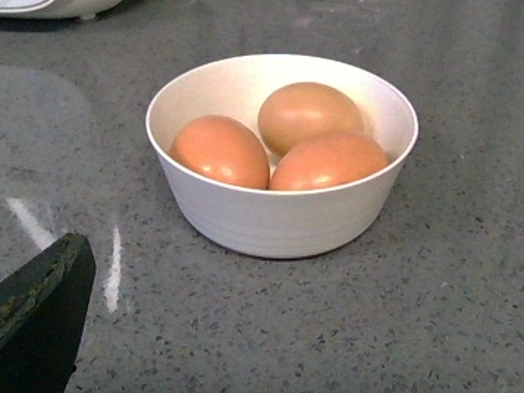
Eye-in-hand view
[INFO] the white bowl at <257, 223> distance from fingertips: 12 cm
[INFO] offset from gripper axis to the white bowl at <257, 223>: 1 cm to the left, 8 cm down
